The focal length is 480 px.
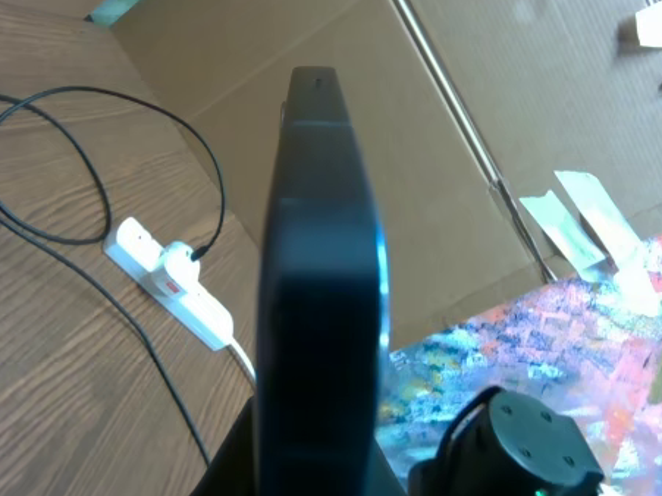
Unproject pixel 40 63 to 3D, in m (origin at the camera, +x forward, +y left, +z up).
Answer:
(0.578, 0.374, 0.238)

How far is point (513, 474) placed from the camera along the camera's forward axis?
25.5 centimetres

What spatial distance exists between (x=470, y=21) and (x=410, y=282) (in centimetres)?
45.3

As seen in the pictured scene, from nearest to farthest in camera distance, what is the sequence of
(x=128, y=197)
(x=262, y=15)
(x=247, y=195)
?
(x=128, y=197) → (x=262, y=15) → (x=247, y=195)

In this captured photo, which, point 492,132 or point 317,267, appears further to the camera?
point 492,132

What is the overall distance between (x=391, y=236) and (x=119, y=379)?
569 mm

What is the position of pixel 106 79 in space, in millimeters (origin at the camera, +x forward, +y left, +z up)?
(710, 350, 262)

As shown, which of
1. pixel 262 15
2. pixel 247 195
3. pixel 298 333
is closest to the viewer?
pixel 298 333

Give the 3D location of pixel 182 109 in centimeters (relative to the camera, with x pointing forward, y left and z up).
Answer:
(85.3, 27.3, 25.5)

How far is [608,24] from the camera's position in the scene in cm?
76.1

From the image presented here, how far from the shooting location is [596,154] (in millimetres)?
822

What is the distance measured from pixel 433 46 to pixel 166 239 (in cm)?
52.3

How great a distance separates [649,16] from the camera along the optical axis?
0.752 m

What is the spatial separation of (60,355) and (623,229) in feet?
2.861

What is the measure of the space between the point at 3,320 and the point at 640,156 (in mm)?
912

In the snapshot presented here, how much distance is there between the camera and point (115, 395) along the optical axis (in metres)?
0.430

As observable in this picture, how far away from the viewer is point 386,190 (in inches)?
34.19

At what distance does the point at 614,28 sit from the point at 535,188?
0.848 feet

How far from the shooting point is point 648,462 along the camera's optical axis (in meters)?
1.022

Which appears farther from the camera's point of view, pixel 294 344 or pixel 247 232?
pixel 247 232

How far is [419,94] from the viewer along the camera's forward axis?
81.4 centimetres

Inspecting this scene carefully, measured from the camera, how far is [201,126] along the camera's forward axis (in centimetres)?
86.0

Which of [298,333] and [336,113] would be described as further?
[336,113]
